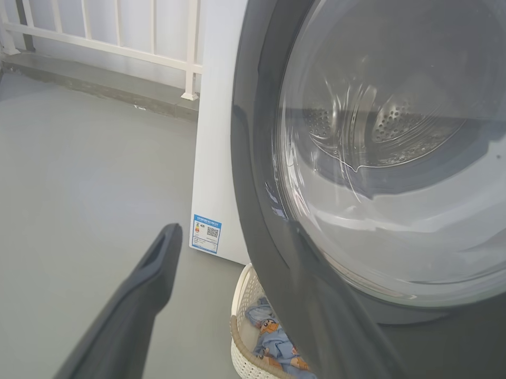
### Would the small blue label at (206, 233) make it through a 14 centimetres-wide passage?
Yes.

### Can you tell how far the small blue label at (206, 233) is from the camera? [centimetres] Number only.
61.1

